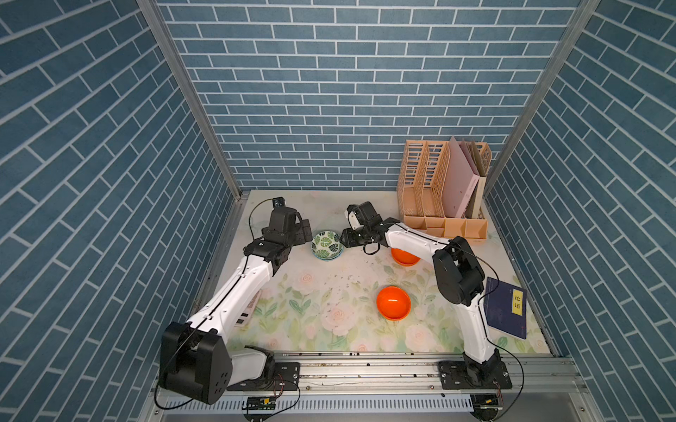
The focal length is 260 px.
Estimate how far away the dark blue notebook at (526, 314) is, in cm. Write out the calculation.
True span: about 16.8 cm
Endpoints: (526, 289), (526, 338)
Apparent span = 338 - 289 = 49 px
Distance from the camera = focal length * true span / apparent span = 260 * 16.8 / 49 = 89.1 cm
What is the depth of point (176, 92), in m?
0.84
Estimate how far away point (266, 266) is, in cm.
54.7
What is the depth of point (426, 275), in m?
0.97
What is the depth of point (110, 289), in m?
0.60
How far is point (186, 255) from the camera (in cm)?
88.2
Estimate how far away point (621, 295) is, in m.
0.64
